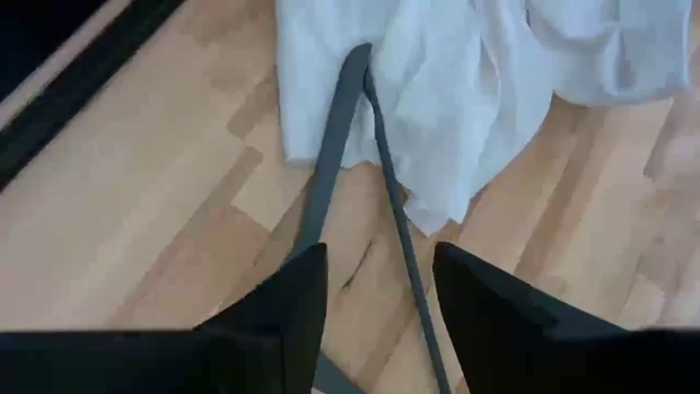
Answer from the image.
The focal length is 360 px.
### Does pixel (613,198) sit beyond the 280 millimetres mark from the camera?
yes

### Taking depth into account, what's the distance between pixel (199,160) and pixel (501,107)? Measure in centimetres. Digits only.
28.1

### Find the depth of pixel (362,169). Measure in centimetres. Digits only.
33.5

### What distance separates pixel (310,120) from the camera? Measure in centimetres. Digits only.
31.5

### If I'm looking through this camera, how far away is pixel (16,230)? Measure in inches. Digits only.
10.2

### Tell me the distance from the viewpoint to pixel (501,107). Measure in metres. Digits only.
0.339

